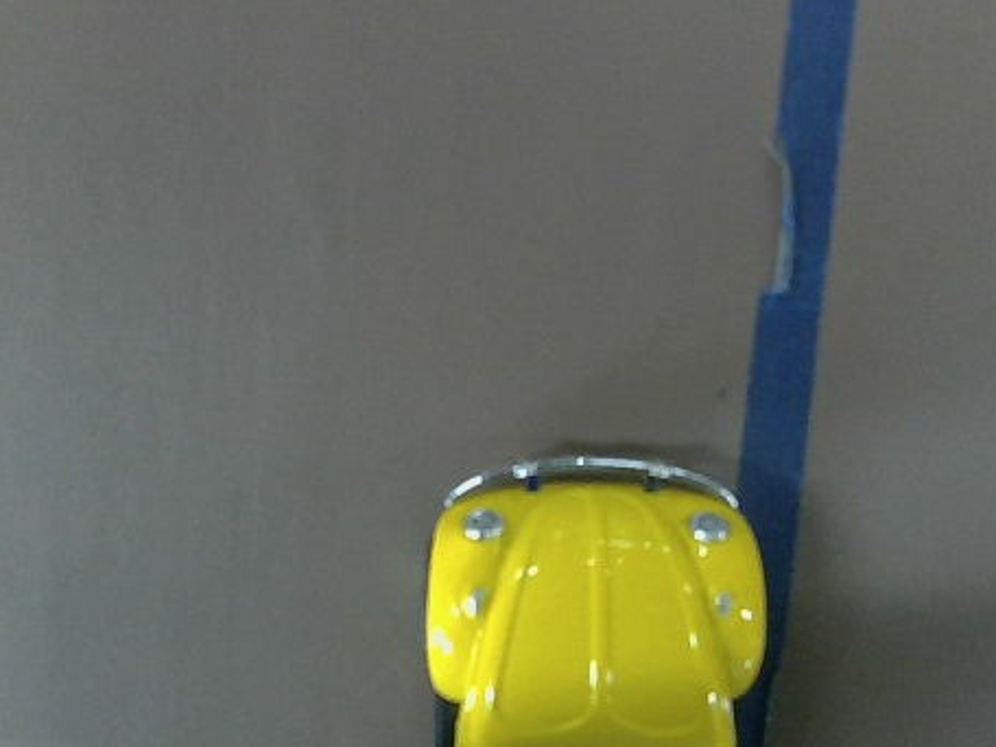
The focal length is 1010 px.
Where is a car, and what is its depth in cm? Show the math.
Position in the image: (597, 582)
Edge pixels: (457, 715), (732, 715)
Size in the image = 732 − 457 = 275 px
Physical size ≈ 3.7 cm
Distance from the camera = focal length × physical size ÷ size in the image = 1010 × 3.7 ÷ 275 = 13.6 cm
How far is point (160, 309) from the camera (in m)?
0.155
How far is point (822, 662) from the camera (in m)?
0.162
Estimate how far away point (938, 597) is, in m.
0.161
